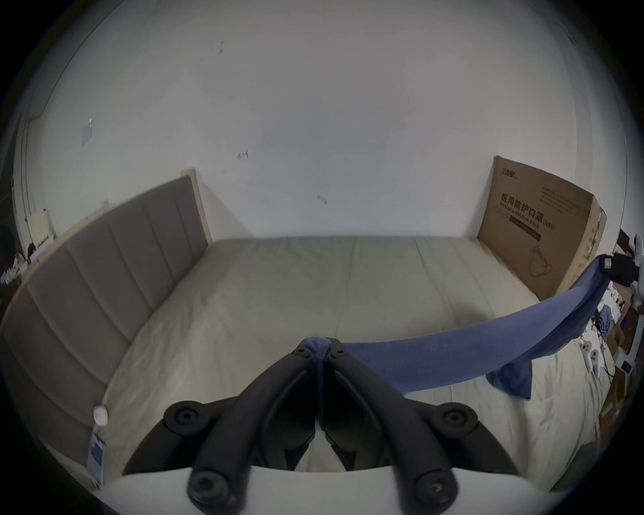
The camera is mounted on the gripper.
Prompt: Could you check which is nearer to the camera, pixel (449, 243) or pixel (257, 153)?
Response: pixel (257, 153)

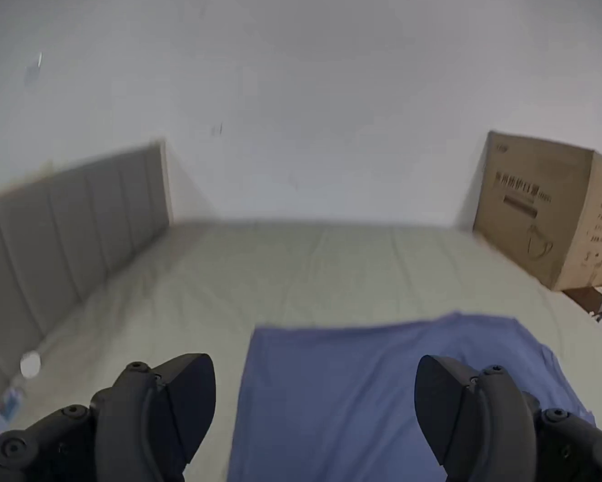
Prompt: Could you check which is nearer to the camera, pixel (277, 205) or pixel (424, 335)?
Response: pixel (424, 335)

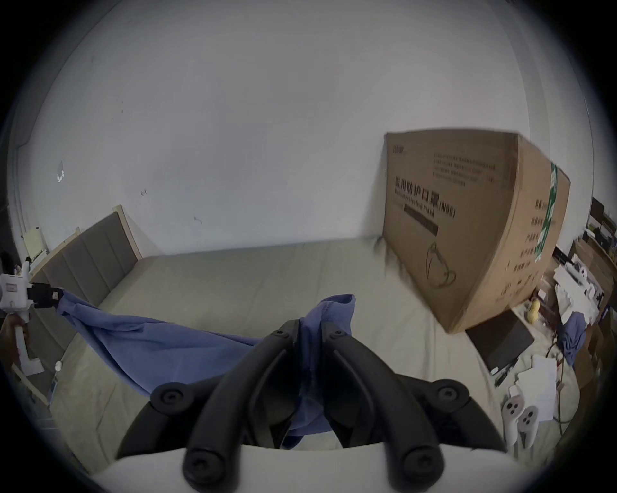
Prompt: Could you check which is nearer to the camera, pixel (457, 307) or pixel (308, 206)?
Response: pixel (457, 307)

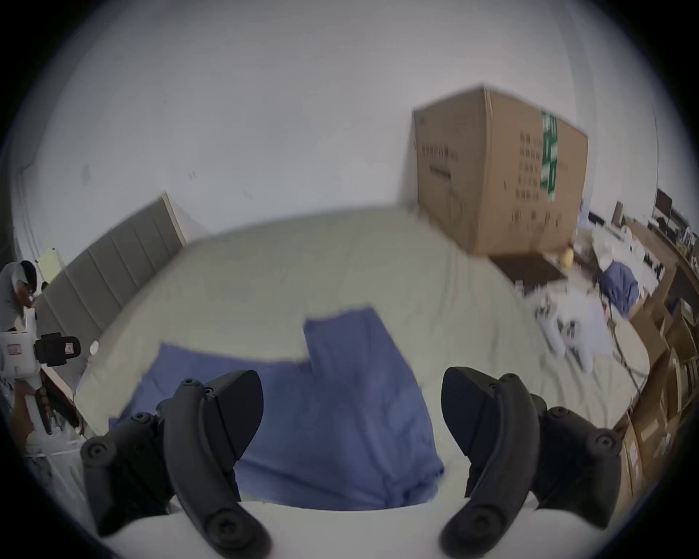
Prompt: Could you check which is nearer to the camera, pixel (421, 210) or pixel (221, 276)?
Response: pixel (221, 276)

